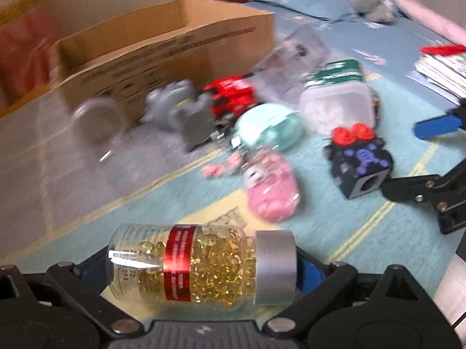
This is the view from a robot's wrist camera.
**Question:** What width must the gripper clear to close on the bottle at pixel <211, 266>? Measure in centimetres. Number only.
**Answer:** 3.9

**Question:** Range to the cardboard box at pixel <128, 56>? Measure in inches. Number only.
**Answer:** 8.3

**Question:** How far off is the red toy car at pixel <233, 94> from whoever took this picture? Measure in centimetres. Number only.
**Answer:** 23.2

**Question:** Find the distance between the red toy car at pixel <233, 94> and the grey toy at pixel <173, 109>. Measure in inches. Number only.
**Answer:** 2.5

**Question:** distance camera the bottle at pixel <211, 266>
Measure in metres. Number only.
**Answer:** 0.115

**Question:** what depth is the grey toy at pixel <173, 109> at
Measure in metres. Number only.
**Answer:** 0.204

